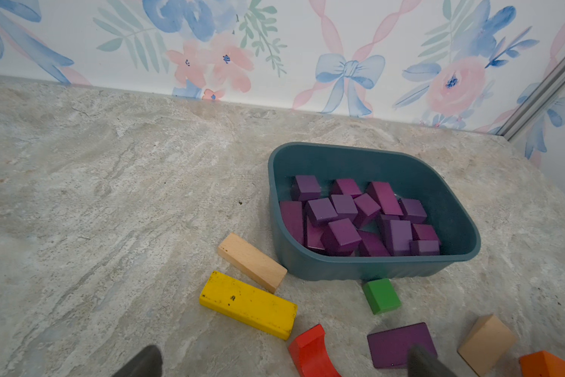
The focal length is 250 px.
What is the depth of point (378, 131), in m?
0.523
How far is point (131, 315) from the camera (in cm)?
22.5
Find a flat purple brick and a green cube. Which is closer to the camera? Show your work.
Flat purple brick: pixel (391, 342), depth: about 23.9 cm
Green cube: pixel (380, 295), depth: about 27.4 cm
Depths: 23.9 < 27.4
Closer: flat purple brick
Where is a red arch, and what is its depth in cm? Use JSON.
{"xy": [314, 365], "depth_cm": 22.0}
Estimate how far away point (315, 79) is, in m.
0.500
